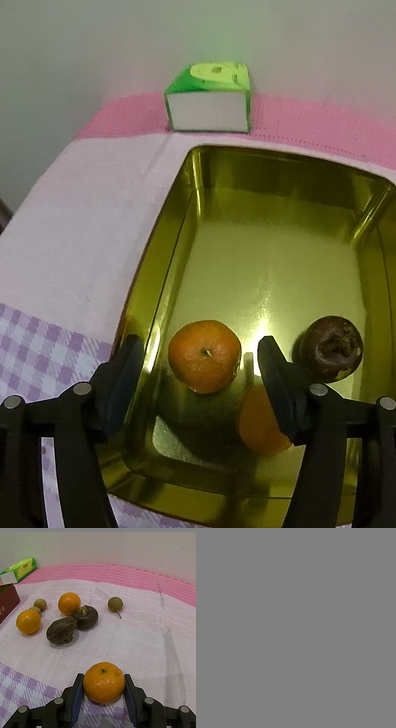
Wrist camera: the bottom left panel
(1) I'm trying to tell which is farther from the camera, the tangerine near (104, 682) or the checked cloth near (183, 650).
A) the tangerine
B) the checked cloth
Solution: B) the checked cloth
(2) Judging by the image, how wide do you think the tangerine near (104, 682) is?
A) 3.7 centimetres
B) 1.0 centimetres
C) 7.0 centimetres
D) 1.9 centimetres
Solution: A) 3.7 centimetres
